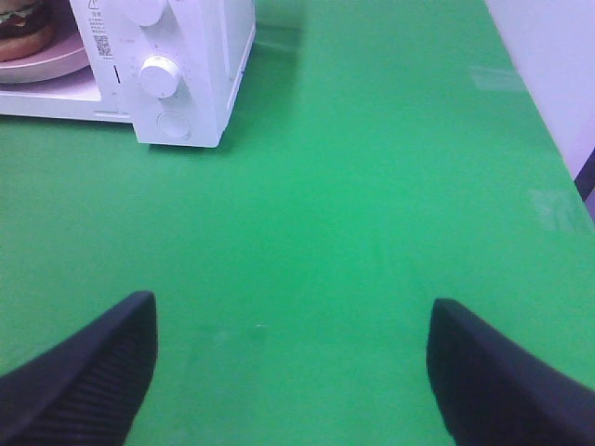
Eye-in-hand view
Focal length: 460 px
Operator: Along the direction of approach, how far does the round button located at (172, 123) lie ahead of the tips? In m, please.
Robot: about 0.391 m
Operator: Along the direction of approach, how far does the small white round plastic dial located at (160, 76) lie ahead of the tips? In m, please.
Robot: about 0.353 m
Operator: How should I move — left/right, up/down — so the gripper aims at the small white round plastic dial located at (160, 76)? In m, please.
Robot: left: 0.122 m, up: 0.029 m
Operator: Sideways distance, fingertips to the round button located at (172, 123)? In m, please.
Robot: left: 0.124 m
